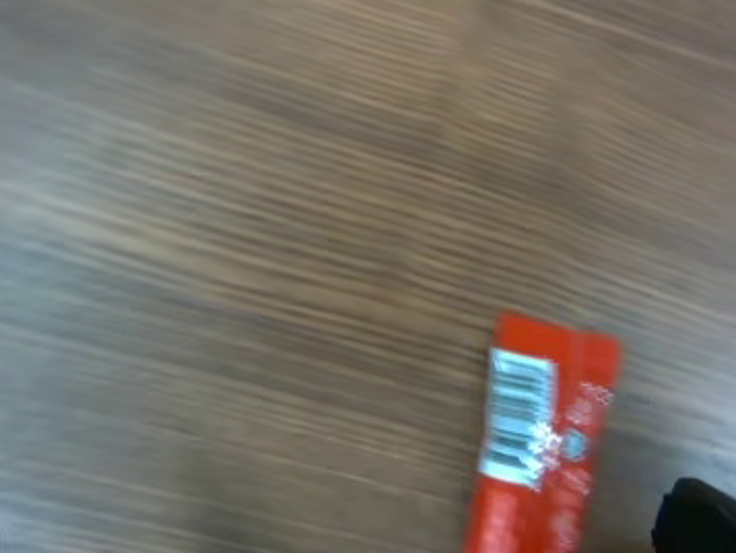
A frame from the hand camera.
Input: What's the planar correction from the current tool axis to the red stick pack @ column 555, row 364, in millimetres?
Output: 60 right / 25 down
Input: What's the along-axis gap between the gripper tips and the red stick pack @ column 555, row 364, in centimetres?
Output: 7.9
